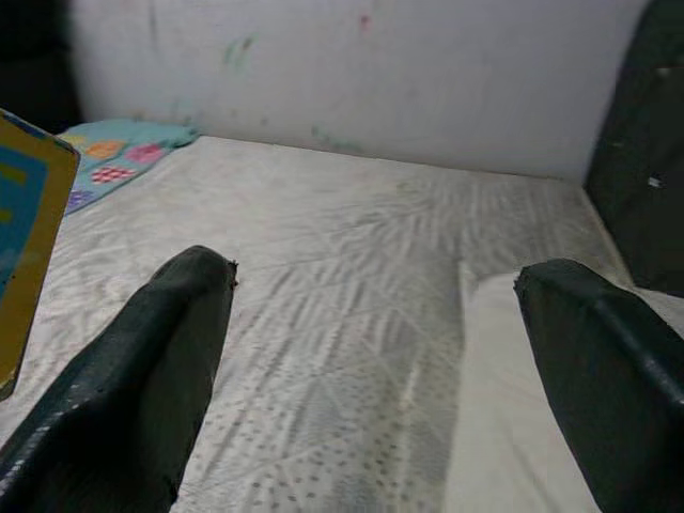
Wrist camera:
**The spot at pixel [509, 184] is how far from the camera, in millimeters?**
1218

**which one closer to camera, the spot at pixel [479, 273] or the spot at pixel [297, 425]?**
spot at pixel [297, 425]

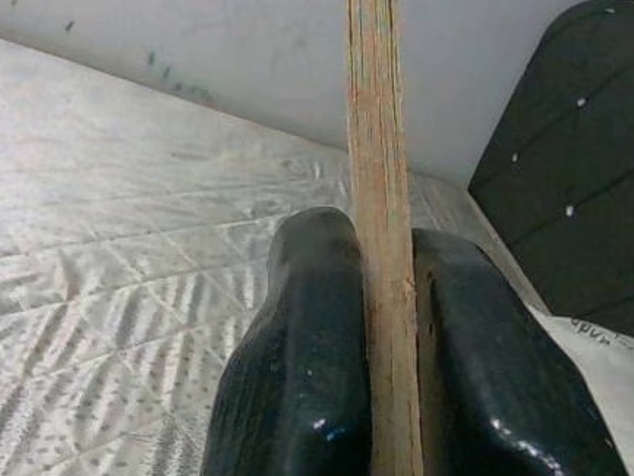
**The spot at pixel [573, 369] is how far from the camera, in millimeters?**
65

**which one closer to camera, the spot at pixel [94, 221] or the spot at pixel [199, 112]?**
spot at pixel [94, 221]

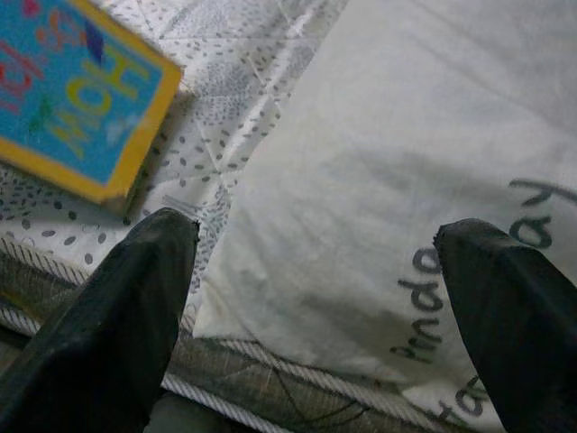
**The spot at pixel [133, 109] is how far from the camera, in millimeters?**
301

**which one closer to camera, the spot at pixel [402, 284] or the spot at pixel [209, 352]?**
spot at pixel [402, 284]

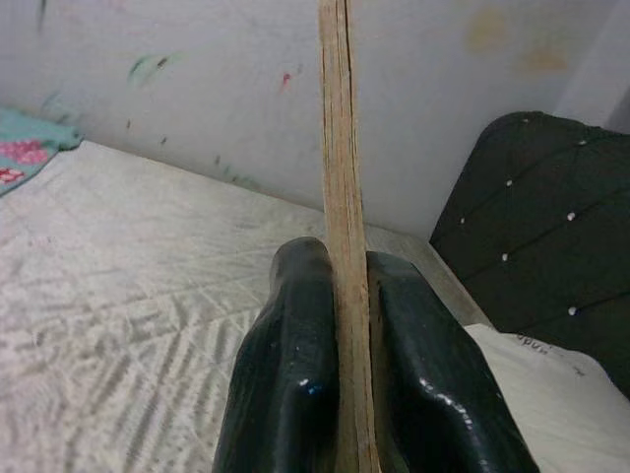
**The spot at pixel [253, 304] is how far from the camera, in millimeters?**
795

**which one closer to camera, the spot at pixel [544, 210] or the spot at pixel [345, 301]?**
spot at pixel [345, 301]

